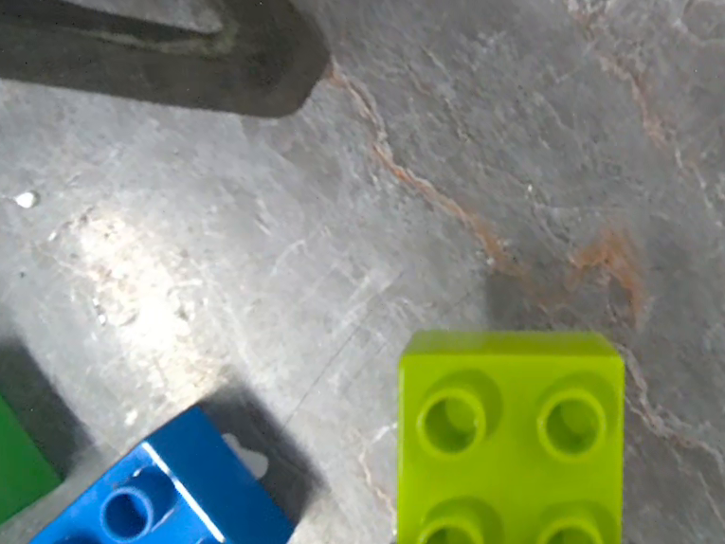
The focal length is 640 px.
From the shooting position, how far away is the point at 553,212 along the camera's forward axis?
0.406 feet

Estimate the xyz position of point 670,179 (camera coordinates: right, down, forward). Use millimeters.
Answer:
(62, -17, 118)

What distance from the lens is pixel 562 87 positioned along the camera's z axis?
121 millimetres

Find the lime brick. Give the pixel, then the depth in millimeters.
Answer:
(510,436), 87 millimeters

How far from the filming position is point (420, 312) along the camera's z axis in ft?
0.429

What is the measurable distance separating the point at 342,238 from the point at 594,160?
5.3 cm

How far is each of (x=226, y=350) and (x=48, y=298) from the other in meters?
0.036

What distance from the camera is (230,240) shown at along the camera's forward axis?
0.451ft

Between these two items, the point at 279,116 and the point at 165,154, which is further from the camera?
the point at 165,154

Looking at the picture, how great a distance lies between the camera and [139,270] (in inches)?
5.57

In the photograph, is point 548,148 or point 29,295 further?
point 29,295

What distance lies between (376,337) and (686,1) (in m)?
0.089

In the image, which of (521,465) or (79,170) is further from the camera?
(79,170)

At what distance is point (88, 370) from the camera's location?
145mm

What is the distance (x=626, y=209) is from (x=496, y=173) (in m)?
0.027

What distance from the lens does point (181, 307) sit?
141 mm

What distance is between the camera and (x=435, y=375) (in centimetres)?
9.0

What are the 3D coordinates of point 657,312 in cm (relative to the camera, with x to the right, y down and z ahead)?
(6.0, 0.8, 12.1)
